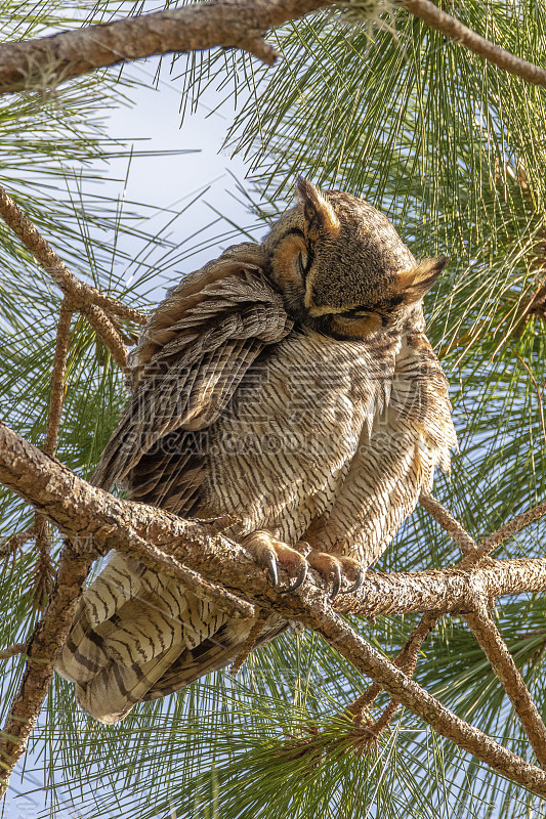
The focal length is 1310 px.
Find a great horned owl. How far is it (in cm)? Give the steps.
Pixel: (266, 434)
Endpoints: (102, 721), (385, 217)
Span in pixels = √((385 - 102)² + (721 - 217)²) = 578 px
Actual span ≈ 48.0 cm
Depth = focal length · actual span / span in pixels = 1310 · 48.0 / 578 = 108.8 cm
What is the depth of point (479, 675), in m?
1.26
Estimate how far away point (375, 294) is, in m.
1.10
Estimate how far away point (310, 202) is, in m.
1.13
